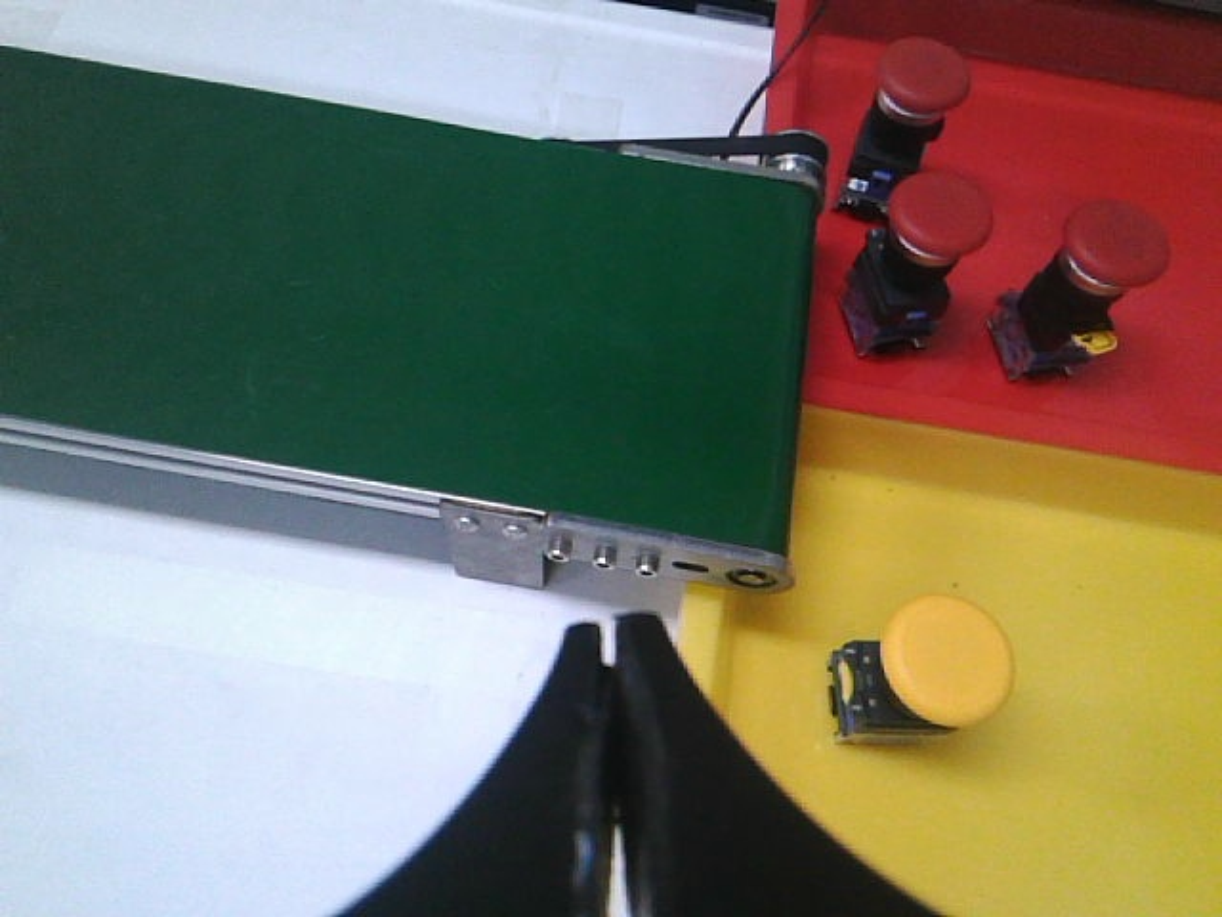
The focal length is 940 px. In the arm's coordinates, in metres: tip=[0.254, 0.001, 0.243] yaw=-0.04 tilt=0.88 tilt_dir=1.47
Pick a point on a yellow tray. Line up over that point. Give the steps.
Yellow tray: at (1075, 803)
Where the gripper would land: (579, 874)
Offset right in the image ≈ 0.171 m
Offset up in the image ≈ 0.022 m
Image right, in the arm's axes = (cos(yaw), sin(yaw)) = (cos(-0.04), sin(-0.04)) = (0.999, -0.040)
Image up, in the arm's axes = (-sin(yaw), cos(yaw)) = (0.040, 0.999)
Move = offset right · image right + offset up · image up = 0.171 · (0.999, -0.040) + 0.022 · (0.040, 0.999) = (0.172, 0.015) m
New position = tip + move = (0.254, 0.001) + (0.172, 0.015) = (0.426, 0.016) m
Length of the move = √(0.172² + 0.015²) = 0.173 m
Lined up before moving (within 0.02 m)? 0.173 ≥ 0.02, so no
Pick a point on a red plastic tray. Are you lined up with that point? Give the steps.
Red plastic tray: at (1051, 142)
Where the gripper would land: (579, 874)
Offset right in the image ≈ 0.229 m
Offset up in the image ≈ 0.323 m
Image right, in the arm's axes = (cos(yaw), sin(yaw)) = (cos(-0.04), sin(-0.04)) = (0.999, -0.040)
Image up, in the arm's axes = (-sin(yaw), cos(yaw)) = (0.040, 0.999)
Move = offset right · image right + offset up · image up = 0.229 · (0.999, -0.040) + 0.323 · (0.040, 0.999) = (0.242, 0.314) m
New position = tip + move = (0.254, 0.001) + (0.242, 0.314) = (0.496, 0.315) m
Length of the move = √(0.242² + 0.314²) = 0.396 m
Lined up (within 0.02 m)? 0.396 ≥ 0.02, so no
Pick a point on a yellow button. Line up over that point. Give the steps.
Yellow button: at (948, 660)
Where the gripper would land: (579, 874)
Offset right in the image ≈ 0.102 m
Offset up in the image ≈ 0.048 m
Image right, in the arm's axes = (cos(yaw), sin(yaw)) = (cos(-0.04), sin(-0.04)) = (0.999, -0.040)
Image up, in the arm's axes = (-sin(yaw), cos(yaw)) = (0.040, 0.999)
Move = offset right · image right + offset up · image up = 0.102 · (0.999, -0.040) + 0.048 · (0.040, 0.999) = (0.104, 0.044) m
New position = tip + move = (0.254, 0.001) + (0.104, 0.044) = (0.358, 0.045) m
Length of the move = √(0.104² + 0.044²) = 0.113 m
Lined up before moving (within 0.02 m)? 0.113 ≥ 0.02, so no
